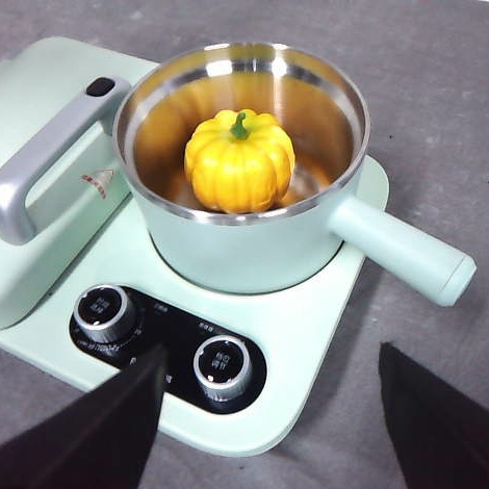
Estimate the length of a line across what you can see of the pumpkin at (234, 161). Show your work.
True span: about 8.0 cm
Edge pixels: (184, 161), (296, 161)
Span in the image = 296 - 184 = 112 px
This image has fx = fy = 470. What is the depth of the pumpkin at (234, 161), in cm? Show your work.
Distance from the camera = focal length * true span / span in the image = 470 * 8.0 / 112 = 33.6 cm
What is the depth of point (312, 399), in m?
0.333
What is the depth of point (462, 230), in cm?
41.3
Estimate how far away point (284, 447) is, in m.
0.315
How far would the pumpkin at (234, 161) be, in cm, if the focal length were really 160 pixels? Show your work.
Distance from the camera = focal length * true span / span in the image = 160 * 8.0 / 112 = 11.4 cm
